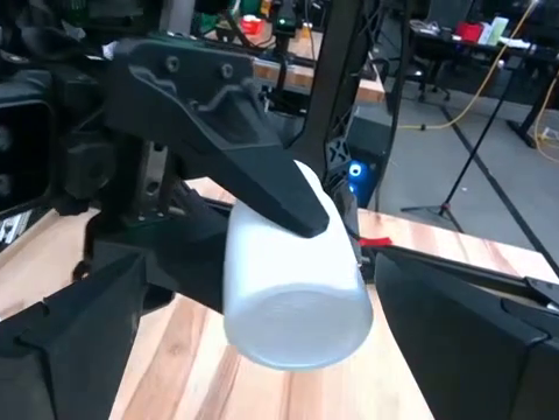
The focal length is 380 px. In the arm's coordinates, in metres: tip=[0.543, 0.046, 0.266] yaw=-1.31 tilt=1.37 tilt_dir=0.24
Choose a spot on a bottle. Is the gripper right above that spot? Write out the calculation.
Bottle: at (297, 303)
Going straight down, the gripper lands at: (269, 273)
Gap right in the picture ≈ 0.005 m
Gap up in the picture ≈ -0.016 m
Picture right, in the arm's axes = (cos(yaw), sin(yaw)) = (cos(-1.31), sin(-1.31)) = (0.258, -0.966)
Picture up, in the arm's axes = (-sin(yaw), cos(yaw)) = (0.966, 0.258)
Move = gap right × picture right + gap up × picture up = 0.005 × (0.258, -0.966) + (-0.016) × (0.966, 0.258) = (-0.014, -0.009) m
Goal = tip + move = (0.543, 0.046) + (-0.014, -0.009) = (0.529, 0.037) m
Length of the move = √((-0.014)² + (-0.009)²) = 0.017 m
Lined up (within 0.02 m)? 0.017 < 0.02, so yes
